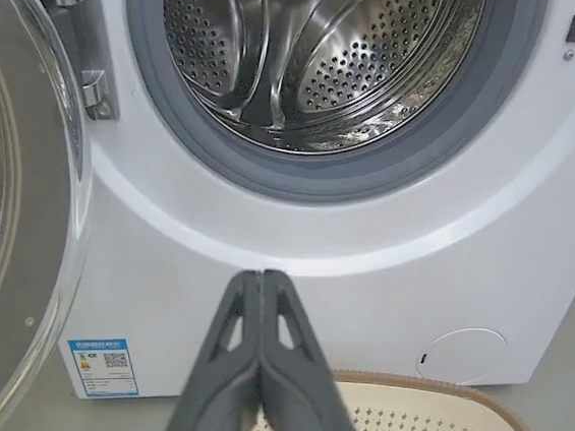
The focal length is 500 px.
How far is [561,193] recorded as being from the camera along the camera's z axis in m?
0.497

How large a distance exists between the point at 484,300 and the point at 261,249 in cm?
26.6

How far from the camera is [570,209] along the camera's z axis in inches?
20.06

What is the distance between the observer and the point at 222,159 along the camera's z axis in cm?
47.5

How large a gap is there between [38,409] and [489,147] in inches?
25.31

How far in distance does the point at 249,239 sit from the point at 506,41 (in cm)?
29.7

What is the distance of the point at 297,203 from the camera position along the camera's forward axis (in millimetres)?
507

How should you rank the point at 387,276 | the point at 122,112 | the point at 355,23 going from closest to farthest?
the point at 122,112, the point at 387,276, the point at 355,23

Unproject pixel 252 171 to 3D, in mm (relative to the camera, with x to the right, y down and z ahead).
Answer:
(-36, -42, 484)

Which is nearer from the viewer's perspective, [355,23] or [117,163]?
[117,163]

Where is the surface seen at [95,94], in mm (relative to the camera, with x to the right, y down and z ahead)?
(-159, -99, 409)

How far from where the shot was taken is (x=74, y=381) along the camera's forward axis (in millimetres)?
604

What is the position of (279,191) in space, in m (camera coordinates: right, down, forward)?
(-0.011, -0.023, 0.497)

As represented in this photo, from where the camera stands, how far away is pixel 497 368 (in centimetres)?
64.1

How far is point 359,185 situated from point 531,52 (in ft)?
0.615

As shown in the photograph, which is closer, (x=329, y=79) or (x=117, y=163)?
(x=117, y=163)

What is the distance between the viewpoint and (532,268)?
0.551 m

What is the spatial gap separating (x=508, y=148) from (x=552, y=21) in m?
0.115

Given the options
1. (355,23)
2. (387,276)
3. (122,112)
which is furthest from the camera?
(355,23)

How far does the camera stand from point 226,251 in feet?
1.703

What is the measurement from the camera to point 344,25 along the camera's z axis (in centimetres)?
75.6

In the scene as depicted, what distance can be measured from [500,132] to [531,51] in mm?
75

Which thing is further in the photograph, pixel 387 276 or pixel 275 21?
pixel 275 21
